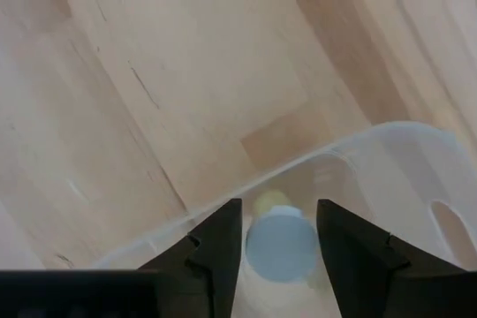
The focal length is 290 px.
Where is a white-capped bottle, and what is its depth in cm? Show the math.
Pixel: (279, 249)
Opposite edges: (281, 206), (281, 282)
Span in the image = 282 - 206 = 76 px
Physical span ≈ 2.6 cm
Distance from the camera = focal length · physical span / span in the image = 290 · 2.6 / 76 = 9.9 cm
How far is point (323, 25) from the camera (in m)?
0.16
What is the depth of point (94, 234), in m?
0.17
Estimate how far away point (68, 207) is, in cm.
16.4
